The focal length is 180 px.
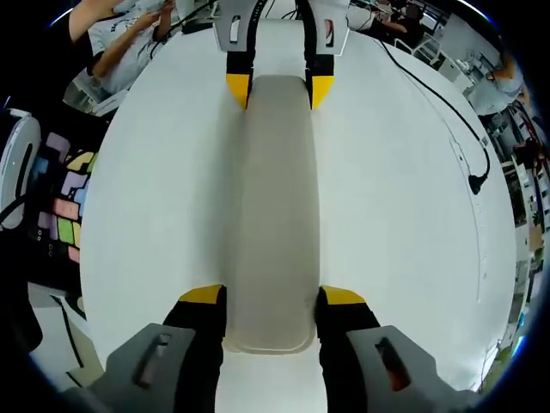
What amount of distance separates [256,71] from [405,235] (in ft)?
0.88

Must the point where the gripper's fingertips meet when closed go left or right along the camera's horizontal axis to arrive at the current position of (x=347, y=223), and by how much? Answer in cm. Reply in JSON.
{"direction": "right", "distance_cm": 5.2}

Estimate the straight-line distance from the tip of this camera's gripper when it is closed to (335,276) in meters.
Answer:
0.04

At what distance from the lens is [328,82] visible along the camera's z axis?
0.14 meters

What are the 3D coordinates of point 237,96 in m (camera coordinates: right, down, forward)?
(-0.033, -0.103, 0.148)

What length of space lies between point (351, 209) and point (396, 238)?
0.06 meters

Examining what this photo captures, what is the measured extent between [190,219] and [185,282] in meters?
0.05

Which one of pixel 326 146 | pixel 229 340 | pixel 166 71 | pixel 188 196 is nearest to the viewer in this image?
pixel 229 340

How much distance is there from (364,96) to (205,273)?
28.2 cm

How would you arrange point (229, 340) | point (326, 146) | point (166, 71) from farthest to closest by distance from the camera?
point (166, 71) > point (326, 146) > point (229, 340)

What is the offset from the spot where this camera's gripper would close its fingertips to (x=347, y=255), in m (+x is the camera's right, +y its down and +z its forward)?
(0.050, -0.015, 0.009)

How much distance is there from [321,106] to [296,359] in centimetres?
25.5

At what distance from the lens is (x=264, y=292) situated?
88 millimetres

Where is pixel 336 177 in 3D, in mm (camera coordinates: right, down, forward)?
(57, -25, 156)

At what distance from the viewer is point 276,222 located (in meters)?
0.10

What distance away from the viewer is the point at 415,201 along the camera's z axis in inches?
6.06

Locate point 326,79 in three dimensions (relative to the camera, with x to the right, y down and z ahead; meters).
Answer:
(0.050, -0.117, 0.134)

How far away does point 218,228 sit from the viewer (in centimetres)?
13.8

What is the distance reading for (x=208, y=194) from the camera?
0.15 meters

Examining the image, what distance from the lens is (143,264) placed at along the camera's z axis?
0.12 meters

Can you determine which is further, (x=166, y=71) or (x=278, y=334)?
(x=166, y=71)

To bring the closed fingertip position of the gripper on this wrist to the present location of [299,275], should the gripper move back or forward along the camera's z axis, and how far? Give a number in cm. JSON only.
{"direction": "back", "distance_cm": 3.5}

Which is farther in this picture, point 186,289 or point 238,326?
point 186,289

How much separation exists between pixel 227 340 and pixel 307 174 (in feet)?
0.36

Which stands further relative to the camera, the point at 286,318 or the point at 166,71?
the point at 166,71

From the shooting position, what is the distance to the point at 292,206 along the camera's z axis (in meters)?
0.10

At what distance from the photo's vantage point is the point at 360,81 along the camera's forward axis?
211 millimetres
